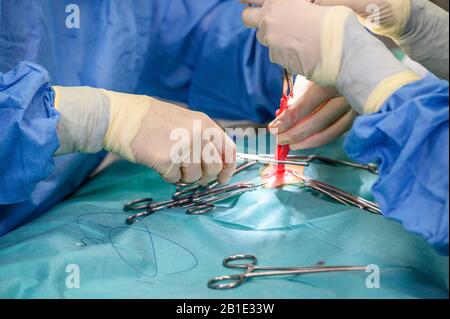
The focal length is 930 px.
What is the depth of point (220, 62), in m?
1.448
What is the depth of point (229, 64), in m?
1.448
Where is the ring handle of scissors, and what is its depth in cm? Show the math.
Position in the image: (226, 282)
Opposite edges: (208, 285), (245, 278)
Span in pixels = sqrt((245 - 208)^2 + (285 - 278)^2) = 38 px
True span ≈ 4.0 cm
Distance from the camera = focal length * true span / span in pixels = 930 * 4.0 / 38 = 97.9 cm
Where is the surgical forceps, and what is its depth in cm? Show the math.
Position in the image: (266, 271)
Opposite edges: (208, 281), (366, 267)
Span in pixels = sqrt((366 - 208)^2 + (281 - 267)^2) = 159 px
True span ≈ 17.0 cm
Distance from the camera = focal length * true span / span in pixels = 930 * 17.0 / 159 = 99.4 cm
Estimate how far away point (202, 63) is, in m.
1.450
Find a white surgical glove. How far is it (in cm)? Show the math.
Position in the image: (145, 133)
Opposite edges: (55, 105), (235, 163)
Span in pixels = sqrt((235 - 55)^2 + (163 - 105)^2) = 189 px
True span ≈ 22.6 cm
Distance from the camera = focal length * true span / span in pixels = 930 * 22.6 / 189 = 111.2 cm
